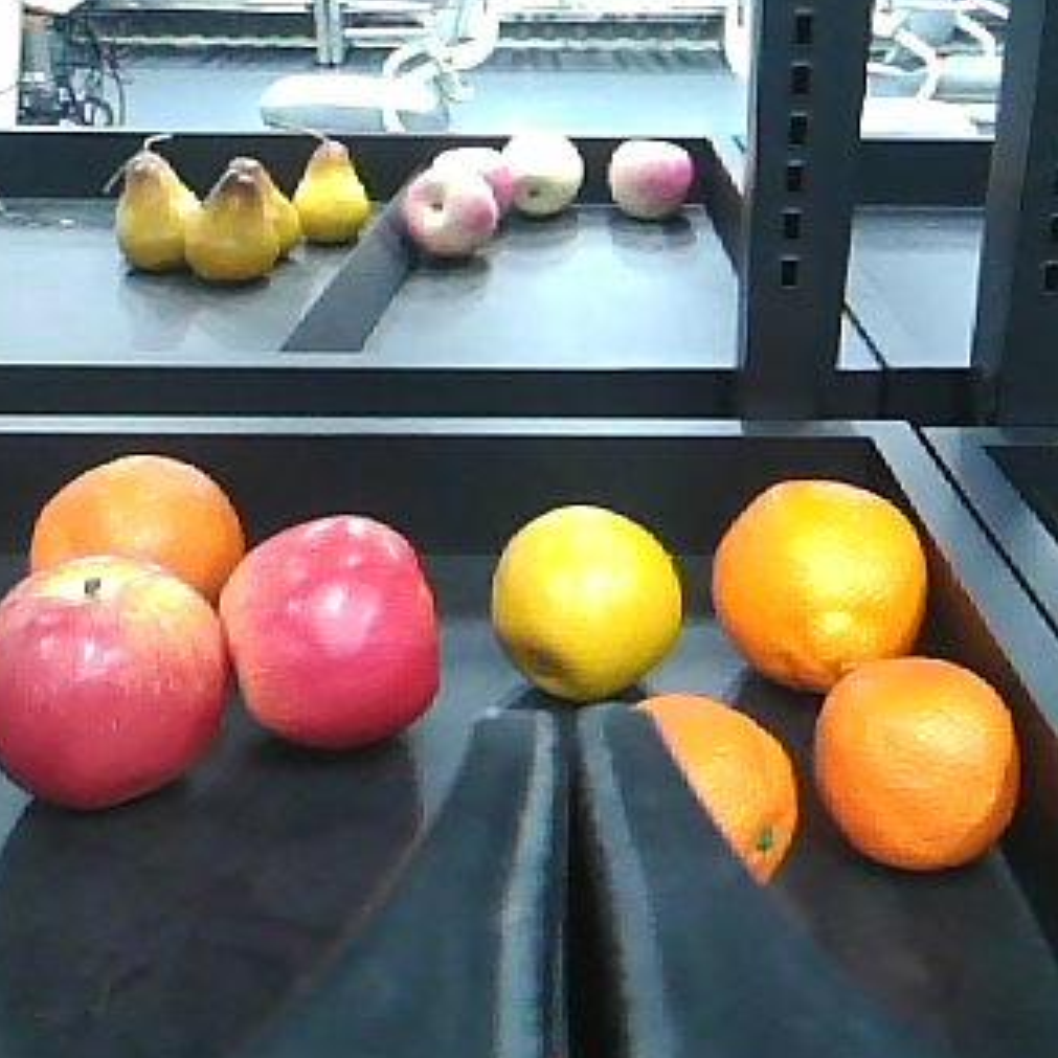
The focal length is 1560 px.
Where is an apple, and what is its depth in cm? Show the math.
Position in the image: (98, 667)
Edges: (60, 563), (137, 796)
Span in pixels = sqrt((137 - 60)^2 + (796 - 563)^2) = 245 px
Physical span: about 9.4 cm
Depth = focal length * physical span / span in pixels = 1560 * 9.4 / 245 = 59.9 cm
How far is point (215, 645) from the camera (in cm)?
60.1
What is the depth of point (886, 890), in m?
0.559
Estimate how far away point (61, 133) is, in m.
1.518
